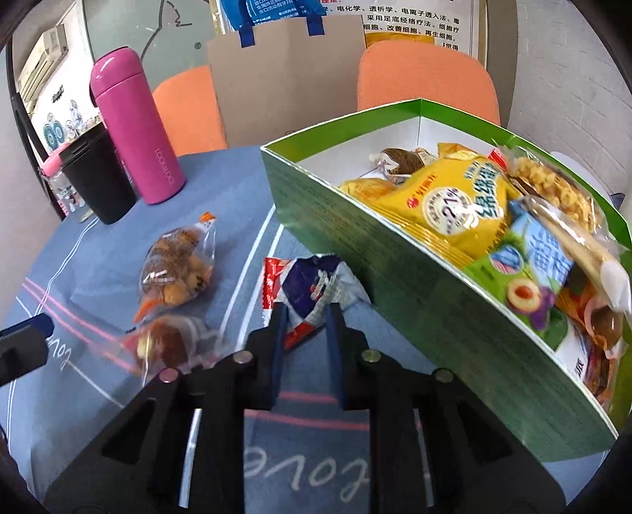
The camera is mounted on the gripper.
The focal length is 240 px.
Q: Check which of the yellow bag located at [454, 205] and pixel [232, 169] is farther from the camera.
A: pixel [232, 169]
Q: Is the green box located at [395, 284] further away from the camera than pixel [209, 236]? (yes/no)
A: no
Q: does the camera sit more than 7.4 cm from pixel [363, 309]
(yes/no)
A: yes
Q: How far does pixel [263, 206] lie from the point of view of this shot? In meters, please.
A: approx. 0.219 m
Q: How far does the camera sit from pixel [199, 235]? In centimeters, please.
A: approx. 15.4 cm
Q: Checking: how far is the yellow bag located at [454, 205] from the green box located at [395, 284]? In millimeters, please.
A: approx. 47 mm
